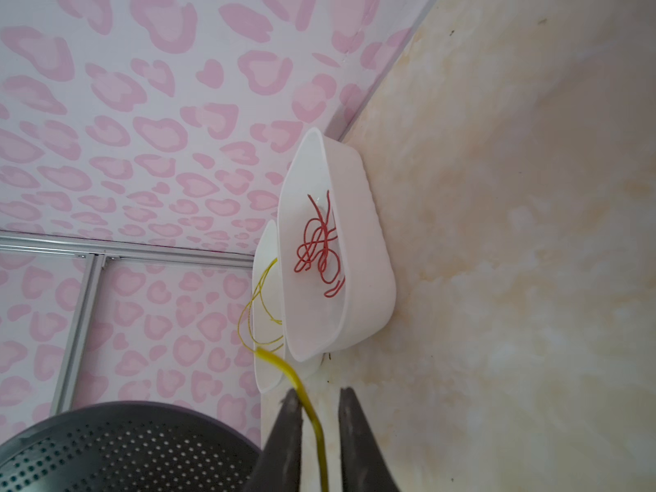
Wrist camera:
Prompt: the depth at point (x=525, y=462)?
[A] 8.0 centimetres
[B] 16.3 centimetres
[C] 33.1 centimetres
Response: [B]

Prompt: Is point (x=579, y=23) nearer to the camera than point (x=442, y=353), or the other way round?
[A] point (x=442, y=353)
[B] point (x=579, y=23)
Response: [B]

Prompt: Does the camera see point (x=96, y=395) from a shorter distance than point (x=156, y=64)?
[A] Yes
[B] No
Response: [B]

